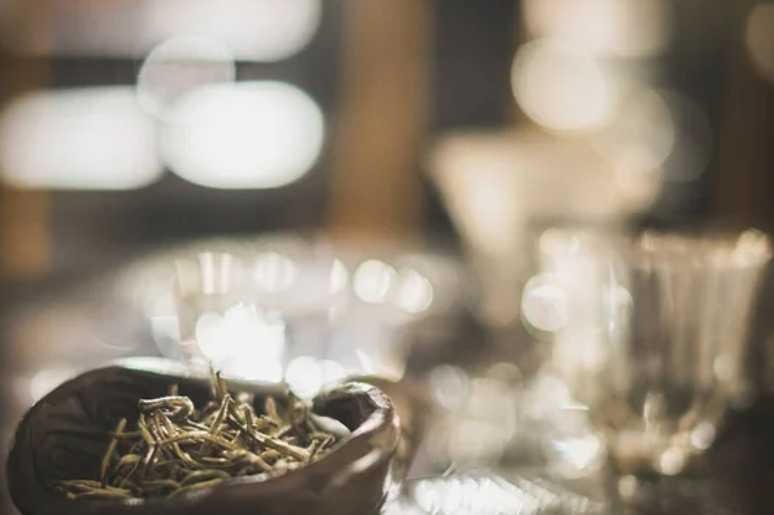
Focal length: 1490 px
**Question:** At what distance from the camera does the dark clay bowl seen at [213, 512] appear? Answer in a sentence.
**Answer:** From where the picture was taken, the dark clay bowl seen at [213, 512] is about 37.0 cm away.

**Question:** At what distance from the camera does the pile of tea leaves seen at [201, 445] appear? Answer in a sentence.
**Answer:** From where the picture was taken, the pile of tea leaves seen at [201, 445] is about 40.0 cm away.

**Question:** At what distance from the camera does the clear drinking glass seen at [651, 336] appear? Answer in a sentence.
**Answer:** From where the picture was taken, the clear drinking glass seen at [651, 336] is about 49.6 cm away.

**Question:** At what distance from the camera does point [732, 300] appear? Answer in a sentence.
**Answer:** From where the picture was taken, point [732, 300] is about 49.5 cm away.

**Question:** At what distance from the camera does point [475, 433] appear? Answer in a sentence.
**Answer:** From where the picture was taken, point [475, 433] is about 64.6 cm away.

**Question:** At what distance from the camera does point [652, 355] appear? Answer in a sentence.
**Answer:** From where the picture was taken, point [652, 355] is about 49.8 cm away.

